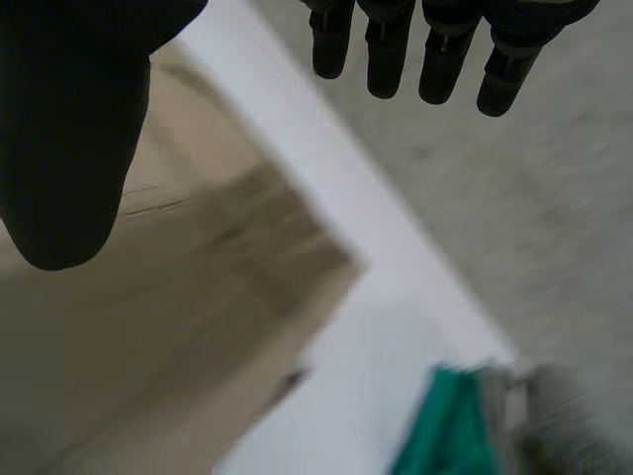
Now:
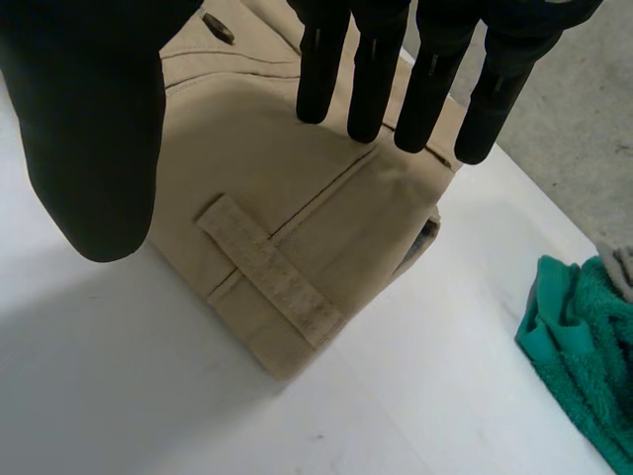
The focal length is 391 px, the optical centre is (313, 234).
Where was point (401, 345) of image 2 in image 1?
out of view
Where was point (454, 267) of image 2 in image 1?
[332, 399]
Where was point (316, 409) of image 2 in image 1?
out of view
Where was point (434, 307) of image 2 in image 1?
[295, 460]
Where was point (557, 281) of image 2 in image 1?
[439, 401]
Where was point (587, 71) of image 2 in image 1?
[499, 173]
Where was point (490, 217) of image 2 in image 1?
[388, 322]
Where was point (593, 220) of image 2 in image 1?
[497, 309]
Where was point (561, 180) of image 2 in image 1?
[471, 268]
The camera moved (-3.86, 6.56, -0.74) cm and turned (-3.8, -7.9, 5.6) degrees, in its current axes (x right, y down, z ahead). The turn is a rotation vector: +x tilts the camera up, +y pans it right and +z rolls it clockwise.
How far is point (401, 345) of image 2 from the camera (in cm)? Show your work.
Match in image 1: out of view, so can't triangulate
Estimated depth ≈ 18.9 cm
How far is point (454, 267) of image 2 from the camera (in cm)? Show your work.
Match in image 1: (332, 399)
Lens distortion: small
Corrected for the turn = (332, 399) rotated by (3.8, 7.9, -5.6) degrees = (400, 367)
Disparity in y = 367 - 267 = 100 px
Pixels from centre = 367 - 234 = 133 px
Depth = (focal length · move down - pixels from centre · move ahead) / disparity = (391 · 6.56 - 133 · (-0.74)) / 100 = (2564.96 - (-98.42)) / 100 = 2663.38 / 100 = 26.6 cm
